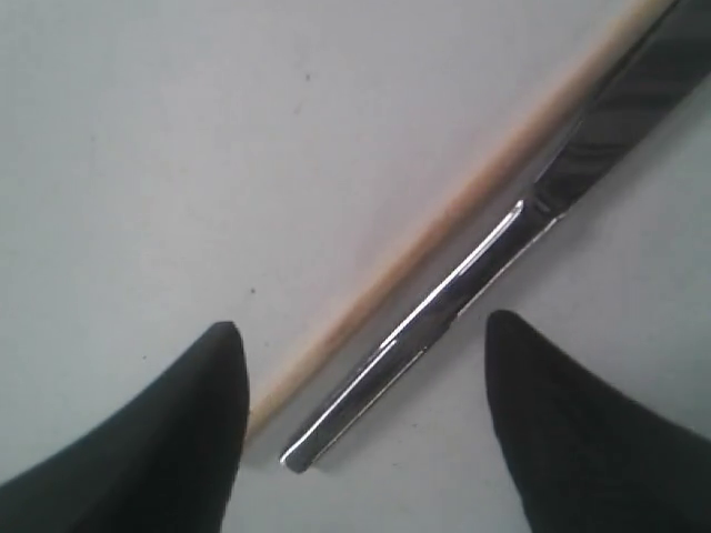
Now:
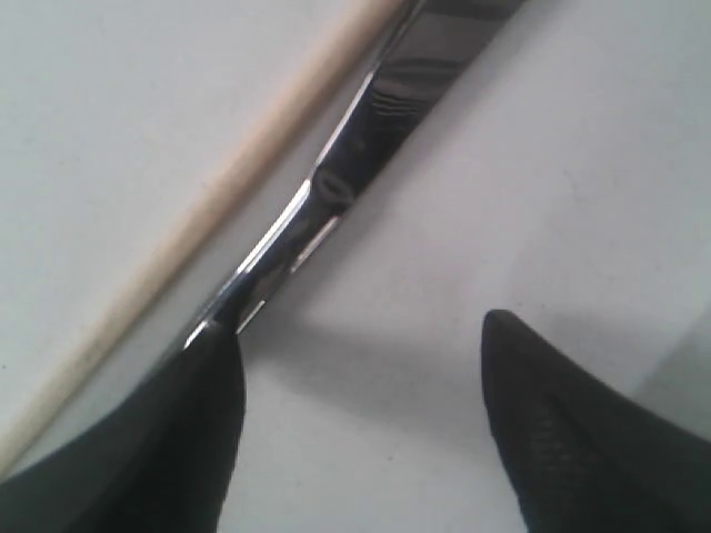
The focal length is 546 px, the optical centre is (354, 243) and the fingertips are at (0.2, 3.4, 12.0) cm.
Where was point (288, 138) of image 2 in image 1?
[502, 178]
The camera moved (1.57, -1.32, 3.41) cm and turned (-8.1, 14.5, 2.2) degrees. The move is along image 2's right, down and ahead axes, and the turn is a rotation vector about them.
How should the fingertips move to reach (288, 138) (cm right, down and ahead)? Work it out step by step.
Same point in image 1: (502, 178)
Lens distortion: small
Corrected for the turn = (502, 178) rotated by (8.1, -14.5, -2.2) degrees = (358, 98)
Shift in x = 358 − 288 = 70 px
Pixels from centre = 358 − 354 = 4 px
Depth = (focal length × move right − pixels from centre × move ahead) / shift = (546 × 1.57 − 4 × 3.41) / 70 = (857.22 − 13.64) / 70 = 843.58 / 70 = 12.1 cm
Right of the camera = (x − centre x) × depth / focal length = (288 − 354) × 12.1 / 546 = -1.5 cm
Down from the camera = (y − centre y) × depth / focal length = (138 − 243) × 12.1 / 546 = -2.3 cm
From the fingertips = (right, down, depth) − fingertips = (-1.5, -2.3, 12.1) − (0.2, 3.4, 12.0) = (-1.7, -5.7, 0.1) cm
Is that point where the fingertips would close? no
